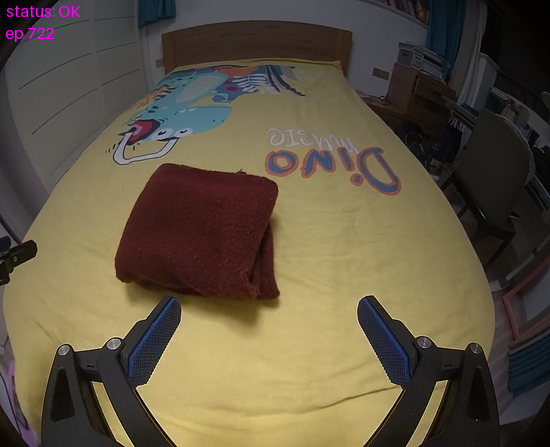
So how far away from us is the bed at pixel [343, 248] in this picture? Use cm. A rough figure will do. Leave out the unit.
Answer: 35
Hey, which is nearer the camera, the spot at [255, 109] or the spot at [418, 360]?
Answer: spot at [418, 360]
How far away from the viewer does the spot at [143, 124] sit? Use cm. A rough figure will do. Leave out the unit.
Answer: 66
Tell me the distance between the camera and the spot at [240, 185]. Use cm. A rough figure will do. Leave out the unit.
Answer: 32
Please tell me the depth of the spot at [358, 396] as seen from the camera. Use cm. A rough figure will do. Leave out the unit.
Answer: 21
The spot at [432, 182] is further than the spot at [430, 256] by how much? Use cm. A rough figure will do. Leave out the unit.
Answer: 17
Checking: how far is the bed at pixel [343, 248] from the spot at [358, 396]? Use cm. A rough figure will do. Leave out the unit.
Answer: 24
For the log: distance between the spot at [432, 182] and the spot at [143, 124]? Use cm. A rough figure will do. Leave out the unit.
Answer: 107
